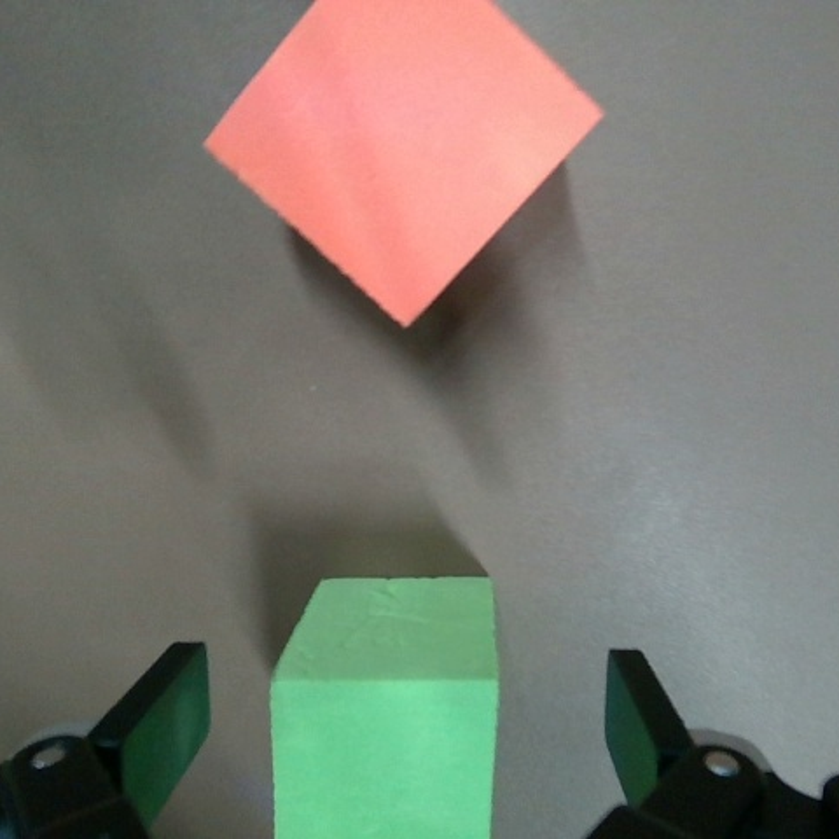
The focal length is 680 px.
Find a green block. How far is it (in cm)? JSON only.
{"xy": [388, 701], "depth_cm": 17.2}
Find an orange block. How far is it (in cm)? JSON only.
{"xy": [406, 151], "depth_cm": 14.4}
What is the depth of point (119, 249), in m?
0.208
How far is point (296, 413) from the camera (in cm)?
21.9
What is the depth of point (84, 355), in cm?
21.6
